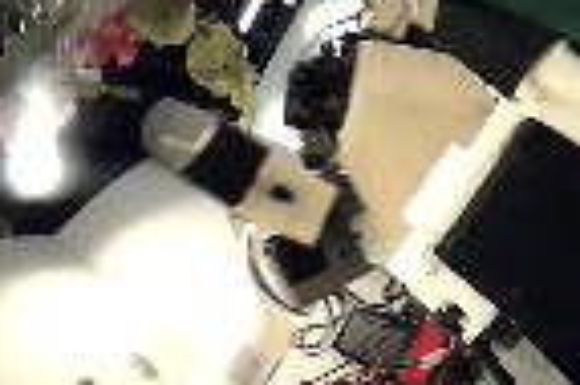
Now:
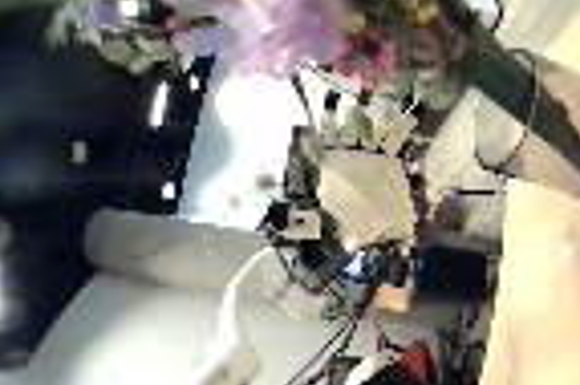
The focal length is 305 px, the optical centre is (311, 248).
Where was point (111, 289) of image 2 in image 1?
[159, 177]
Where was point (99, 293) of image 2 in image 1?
[146, 178]
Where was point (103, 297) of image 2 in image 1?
[149, 183]
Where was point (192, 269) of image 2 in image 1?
hidden
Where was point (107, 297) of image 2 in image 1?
[153, 184]
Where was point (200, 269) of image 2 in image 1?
hidden
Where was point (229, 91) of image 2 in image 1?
[324, 13]
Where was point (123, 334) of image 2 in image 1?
[161, 223]
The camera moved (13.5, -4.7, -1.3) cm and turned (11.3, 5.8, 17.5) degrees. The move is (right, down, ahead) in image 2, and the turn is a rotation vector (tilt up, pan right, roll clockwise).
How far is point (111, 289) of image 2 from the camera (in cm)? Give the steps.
In image 1: (159, 177)
Lens distortion: too large to triangulate
Estimated depth ≈ 267.5 cm
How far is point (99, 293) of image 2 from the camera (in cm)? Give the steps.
In image 1: (146, 178)
Lens distortion: too large to triangulate
Estimated depth ≈ 260.0 cm
